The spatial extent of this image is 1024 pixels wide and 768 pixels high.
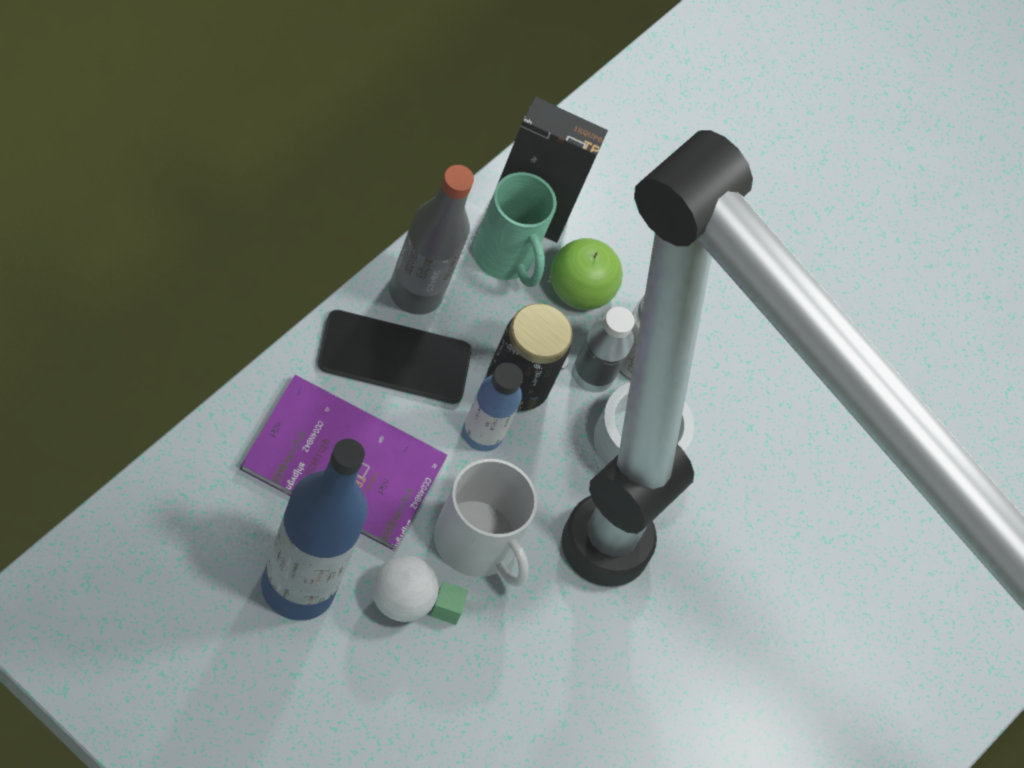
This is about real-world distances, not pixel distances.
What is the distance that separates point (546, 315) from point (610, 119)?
0.366 metres

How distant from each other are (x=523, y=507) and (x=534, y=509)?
4.6cm

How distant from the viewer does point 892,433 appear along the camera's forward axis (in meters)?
2.819

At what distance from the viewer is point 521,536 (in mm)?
3254

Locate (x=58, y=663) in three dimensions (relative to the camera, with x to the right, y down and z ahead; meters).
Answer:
(-0.444, 0.274, 3.162)

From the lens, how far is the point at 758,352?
11.499 feet

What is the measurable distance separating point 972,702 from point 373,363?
717 mm

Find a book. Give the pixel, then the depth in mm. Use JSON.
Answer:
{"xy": [311, 443], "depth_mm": 3323}

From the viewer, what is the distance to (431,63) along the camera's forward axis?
4.697 m

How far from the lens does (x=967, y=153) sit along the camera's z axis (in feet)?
12.112

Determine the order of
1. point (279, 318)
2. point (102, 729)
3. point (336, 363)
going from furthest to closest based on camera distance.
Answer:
1. point (279, 318)
2. point (336, 363)
3. point (102, 729)

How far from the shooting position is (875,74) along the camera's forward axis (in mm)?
3716

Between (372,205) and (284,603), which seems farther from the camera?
(372,205)

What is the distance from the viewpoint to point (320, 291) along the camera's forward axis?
4477 millimetres

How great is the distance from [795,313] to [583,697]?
2.005 ft

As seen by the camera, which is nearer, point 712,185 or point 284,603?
point 712,185

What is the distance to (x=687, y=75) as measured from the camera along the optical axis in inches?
144.03

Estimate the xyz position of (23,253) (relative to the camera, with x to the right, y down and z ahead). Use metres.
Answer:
(-0.666, -0.178, 4.405)

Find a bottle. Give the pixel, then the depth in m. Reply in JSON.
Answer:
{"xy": [433, 246], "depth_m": 3.314}
